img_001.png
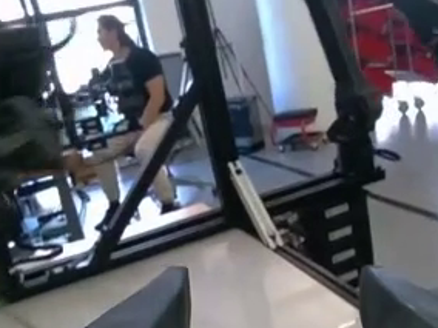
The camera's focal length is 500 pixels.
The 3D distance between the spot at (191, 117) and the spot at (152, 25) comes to 3489 millimeters.
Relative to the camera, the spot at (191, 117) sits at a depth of 787 millimeters.
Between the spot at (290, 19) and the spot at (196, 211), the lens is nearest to the spot at (196, 211).
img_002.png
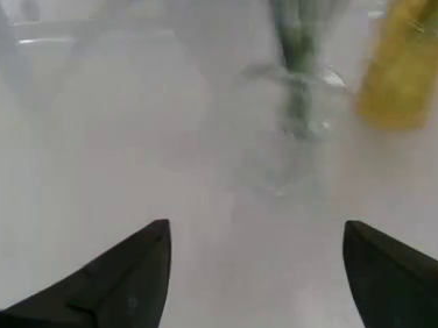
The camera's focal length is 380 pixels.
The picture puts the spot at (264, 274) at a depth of 237 millimeters.
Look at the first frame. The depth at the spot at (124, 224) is 730 millimeters.
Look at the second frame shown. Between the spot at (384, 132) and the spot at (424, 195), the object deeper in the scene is the spot at (384, 132).
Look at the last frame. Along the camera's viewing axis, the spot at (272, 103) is 341 millimeters out.
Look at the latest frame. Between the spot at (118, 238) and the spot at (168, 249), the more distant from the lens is the spot at (118, 238).
